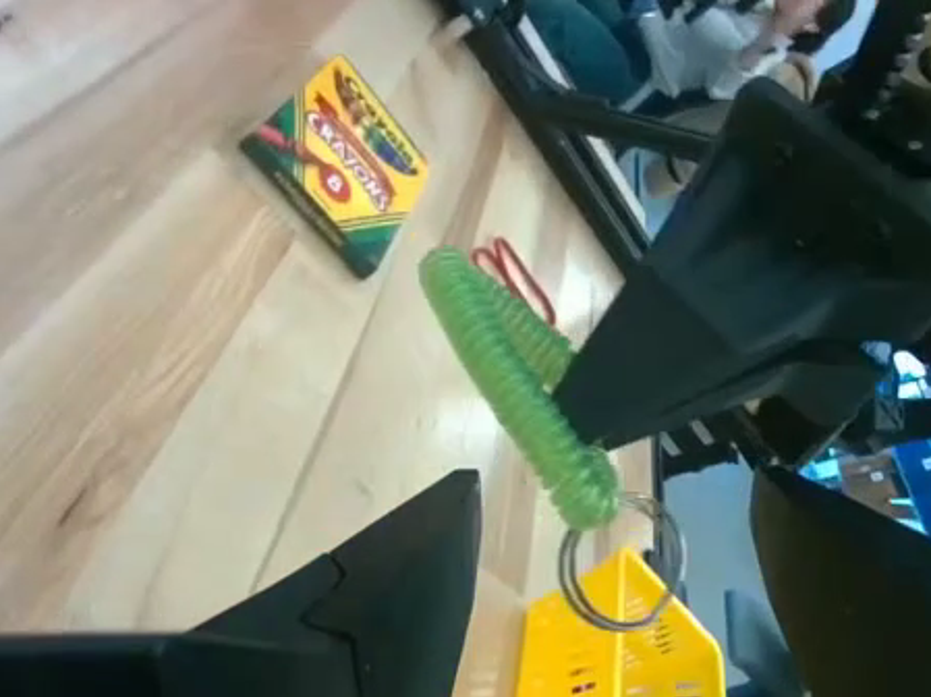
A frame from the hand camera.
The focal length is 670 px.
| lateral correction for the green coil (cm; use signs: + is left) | 2.0 |
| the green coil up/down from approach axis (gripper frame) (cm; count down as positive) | -1.5 |
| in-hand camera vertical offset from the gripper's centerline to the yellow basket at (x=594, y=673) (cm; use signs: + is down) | 14.0 |
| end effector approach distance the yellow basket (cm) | 10.8 |
